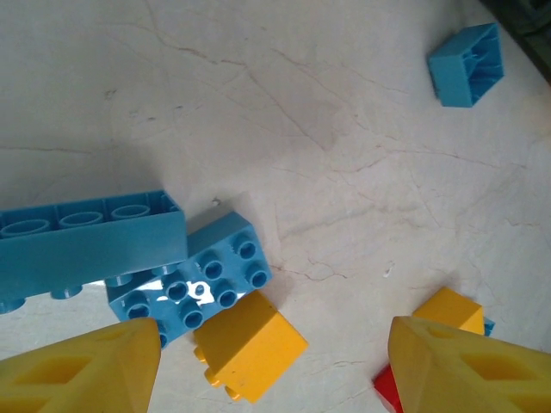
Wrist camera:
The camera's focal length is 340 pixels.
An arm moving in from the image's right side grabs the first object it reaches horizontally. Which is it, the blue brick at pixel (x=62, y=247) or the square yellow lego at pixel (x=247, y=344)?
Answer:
the square yellow lego
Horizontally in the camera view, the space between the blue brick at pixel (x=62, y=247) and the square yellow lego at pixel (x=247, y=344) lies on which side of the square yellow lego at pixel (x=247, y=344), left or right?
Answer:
left
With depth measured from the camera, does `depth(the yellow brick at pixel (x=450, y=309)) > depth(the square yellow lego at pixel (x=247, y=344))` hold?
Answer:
yes
